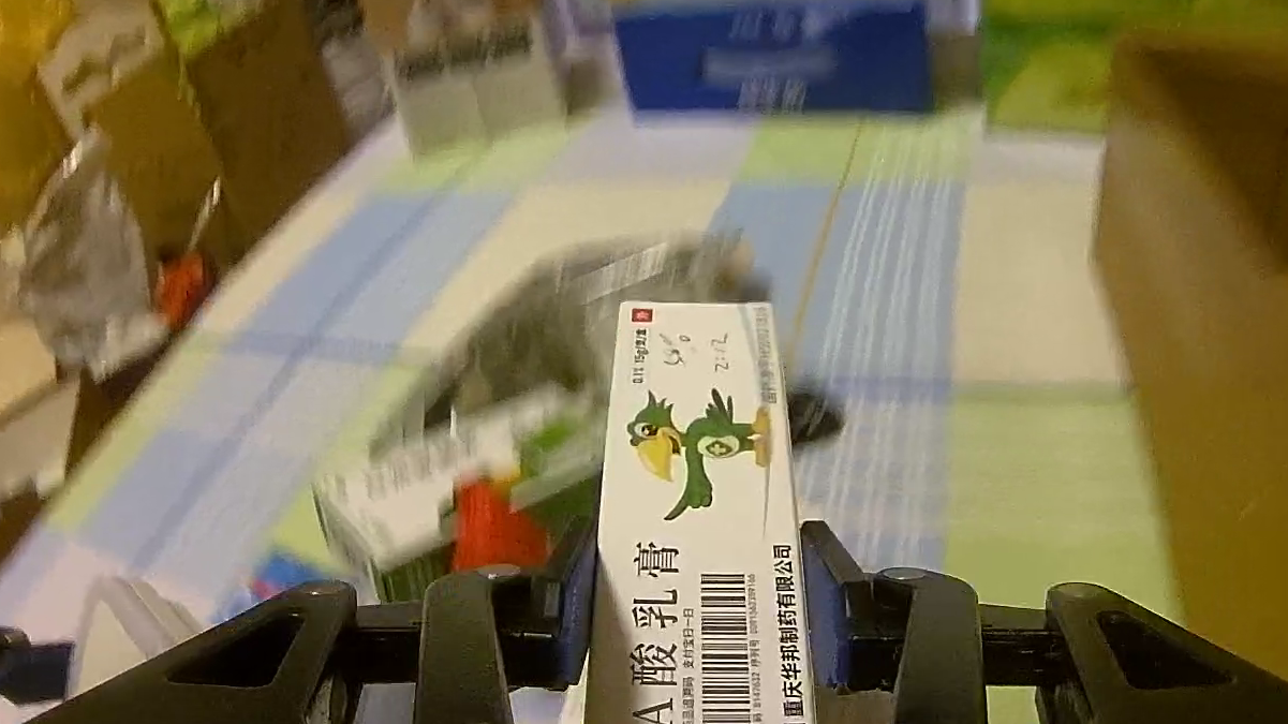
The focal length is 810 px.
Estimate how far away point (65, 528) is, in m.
0.350
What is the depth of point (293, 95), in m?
1.249
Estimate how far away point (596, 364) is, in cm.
34.1
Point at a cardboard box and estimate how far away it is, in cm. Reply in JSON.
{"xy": [697, 666], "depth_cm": 11.7}
